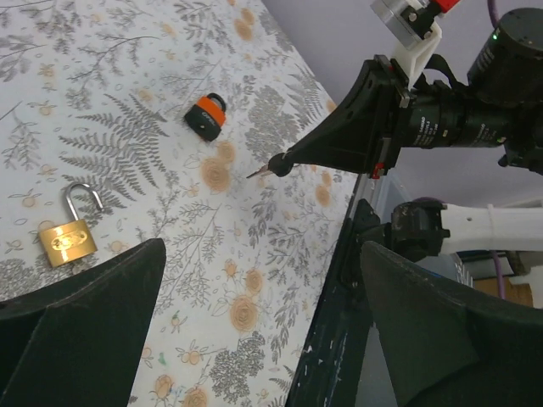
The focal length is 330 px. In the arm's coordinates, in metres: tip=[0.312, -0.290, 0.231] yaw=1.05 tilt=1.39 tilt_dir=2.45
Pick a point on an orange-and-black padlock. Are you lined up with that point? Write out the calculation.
Orange-and-black padlock: pixel (206, 118)
Spot straight below the gripper: (101, 302)
Offset right in the picture ~ 0.065 m
Offset up in the picture ~ 0.219 m
Picture right, in the arm's axes = (cos(yaw), sin(yaw)) = (cos(1.05), sin(1.05)) = (0.498, 0.867)
Picture up, in the arm's axes = (-sin(yaw), cos(yaw)) = (-0.867, 0.498)
Move = offset right * picture right + offset up * picture up = 0.065 * (0.498, 0.867) + 0.219 * (-0.867, 0.498) = (-0.158, 0.165) m
Goal = tip + move = (0.312, -0.290) + (-0.158, 0.165) = (0.154, -0.125) m
Length of the move = sqrt((-0.158)**2 + 0.165**2) = 0.228 m
Lined up (within 0.02 m)? 0.228 >= 0.02, so no
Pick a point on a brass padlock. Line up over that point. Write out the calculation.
Brass padlock: pixel (69, 242)
Spot straight below the gripper: (101, 302)
Offset right in the picture ~ -0.039 m
Offset up in the picture ~ 0.042 m
Picture right, in the arm's axes = (cos(yaw), sin(yaw)) = (cos(1.05), sin(1.05)) = (0.498, 0.867)
Picture up, in the arm's axes = (-sin(yaw), cos(yaw)) = (-0.867, 0.498)
Move = offset right * picture right + offset up * picture up = -0.039 * (0.498, 0.867) + 0.042 * (-0.867, 0.498) = (-0.056, -0.013) m
Goal = tip + move = (0.312, -0.290) + (-0.056, -0.013) = (0.256, -0.303) m
Length of the move = sqrt((-0.056)**2 + (-0.013)**2) = 0.057 m
Lined up before the move (within 0.02 m)? 0.057 >= 0.02, so no
